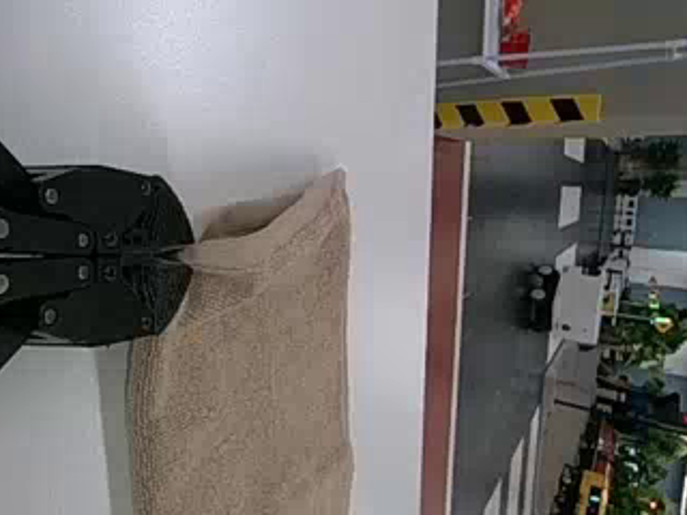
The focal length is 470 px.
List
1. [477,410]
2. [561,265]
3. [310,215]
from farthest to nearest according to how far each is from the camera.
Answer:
[561,265], [477,410], [310,215]

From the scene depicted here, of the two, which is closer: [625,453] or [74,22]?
[74,22]

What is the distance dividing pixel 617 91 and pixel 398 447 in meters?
1.687

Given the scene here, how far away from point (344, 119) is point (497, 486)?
197.11 inches

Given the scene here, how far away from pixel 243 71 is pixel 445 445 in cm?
321.8

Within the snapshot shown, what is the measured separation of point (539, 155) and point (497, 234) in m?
1.595

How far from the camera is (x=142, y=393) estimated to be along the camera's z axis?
23.9cm

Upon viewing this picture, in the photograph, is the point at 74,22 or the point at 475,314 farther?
the point at 475,314

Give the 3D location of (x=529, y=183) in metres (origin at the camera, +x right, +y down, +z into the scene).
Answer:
(1.788, -0.714, 4.447)

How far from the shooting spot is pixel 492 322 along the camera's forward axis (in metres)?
3.833

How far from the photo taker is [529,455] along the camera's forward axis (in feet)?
18.827

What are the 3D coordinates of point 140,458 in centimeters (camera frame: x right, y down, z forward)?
(-10.6, 10.5, 24.2)

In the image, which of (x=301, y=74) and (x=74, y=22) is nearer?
(x=74, y=22)

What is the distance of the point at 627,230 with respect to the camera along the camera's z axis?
42.830 ft

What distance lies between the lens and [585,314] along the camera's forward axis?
14.956 feet

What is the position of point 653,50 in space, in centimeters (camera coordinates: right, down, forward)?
(105.1, -70.3, 154.6)

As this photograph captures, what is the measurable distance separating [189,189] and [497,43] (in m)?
1.624

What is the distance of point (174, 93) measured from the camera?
0.779 feet

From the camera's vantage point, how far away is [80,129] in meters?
0.204

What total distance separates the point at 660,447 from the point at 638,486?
6.819 feet

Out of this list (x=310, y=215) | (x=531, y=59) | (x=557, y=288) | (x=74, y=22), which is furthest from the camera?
(x=557, y=288)

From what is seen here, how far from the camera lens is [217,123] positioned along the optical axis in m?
0.260

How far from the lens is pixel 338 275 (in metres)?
0.344
